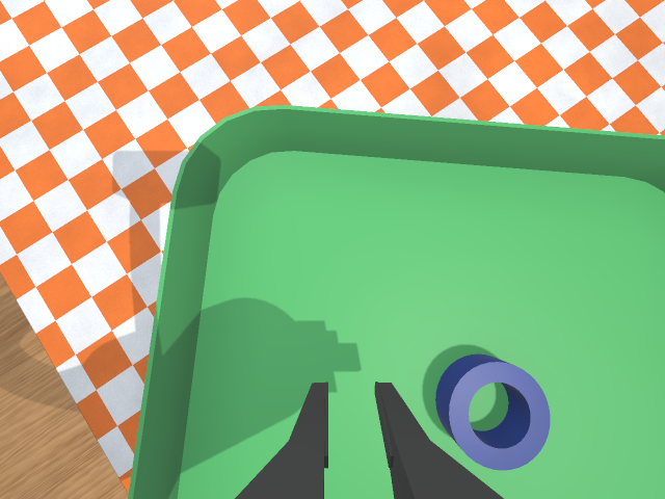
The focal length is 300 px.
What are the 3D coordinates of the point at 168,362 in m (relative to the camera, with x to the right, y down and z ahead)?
(-0.078, 0.054, 0.143)

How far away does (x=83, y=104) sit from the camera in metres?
0.194

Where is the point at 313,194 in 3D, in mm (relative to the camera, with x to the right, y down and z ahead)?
(-12, -34, 186)

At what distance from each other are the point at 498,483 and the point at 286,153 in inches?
8.93

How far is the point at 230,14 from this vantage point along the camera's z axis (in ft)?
0.670

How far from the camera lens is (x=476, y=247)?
7.26 inches

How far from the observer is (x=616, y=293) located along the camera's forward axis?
18.3 cm

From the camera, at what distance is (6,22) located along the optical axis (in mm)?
200

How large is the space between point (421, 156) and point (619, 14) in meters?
0.183

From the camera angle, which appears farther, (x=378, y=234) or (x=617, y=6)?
(x=617, y=6)

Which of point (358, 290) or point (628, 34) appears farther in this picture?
point (628, 34)

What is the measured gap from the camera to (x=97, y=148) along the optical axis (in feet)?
0.625

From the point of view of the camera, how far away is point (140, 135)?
19.2 centimetres

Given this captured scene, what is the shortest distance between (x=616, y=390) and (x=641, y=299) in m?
0.056

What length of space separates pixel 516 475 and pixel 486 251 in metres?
0.127

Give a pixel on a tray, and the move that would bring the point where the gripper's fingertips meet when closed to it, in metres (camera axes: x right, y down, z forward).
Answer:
[405, 297], offset (0.036, -0.029, 0.052)

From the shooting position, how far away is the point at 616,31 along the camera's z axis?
209 millimetres
